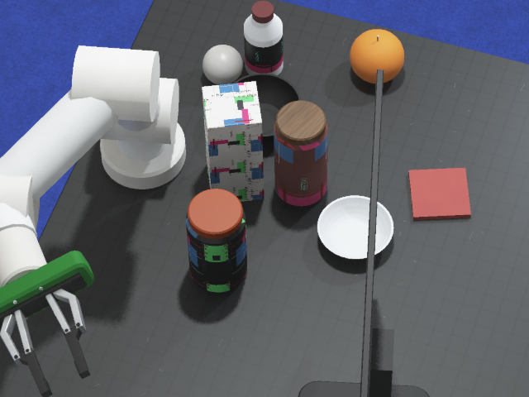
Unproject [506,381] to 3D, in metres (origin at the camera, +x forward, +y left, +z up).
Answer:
(2.781, -0.310, -0.235)

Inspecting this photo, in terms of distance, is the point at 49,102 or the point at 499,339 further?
the point at 49,102

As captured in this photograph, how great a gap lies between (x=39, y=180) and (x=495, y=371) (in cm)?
64.0

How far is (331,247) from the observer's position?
9.464 ft

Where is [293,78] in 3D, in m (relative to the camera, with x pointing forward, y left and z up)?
(3.065, -0.040, 0.169)

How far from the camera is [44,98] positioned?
419.3 centimetres

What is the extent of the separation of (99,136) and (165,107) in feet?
0.697

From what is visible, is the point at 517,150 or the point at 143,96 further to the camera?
the point at 517,150

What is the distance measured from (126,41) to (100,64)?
1.640 meters

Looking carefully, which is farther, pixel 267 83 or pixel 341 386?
pixel 267 83

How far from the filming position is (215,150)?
9.322 ft

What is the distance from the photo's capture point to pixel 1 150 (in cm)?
412.5

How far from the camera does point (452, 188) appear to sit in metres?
2.945

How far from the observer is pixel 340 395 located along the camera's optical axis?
276.1cm

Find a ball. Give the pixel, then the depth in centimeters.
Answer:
[222, 64], 301.6 centimeters

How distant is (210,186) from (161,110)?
14.3 centimetres

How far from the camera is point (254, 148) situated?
2.849 meters

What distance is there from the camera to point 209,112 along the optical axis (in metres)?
2.814

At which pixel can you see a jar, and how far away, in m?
(216, 240), 2.762 m
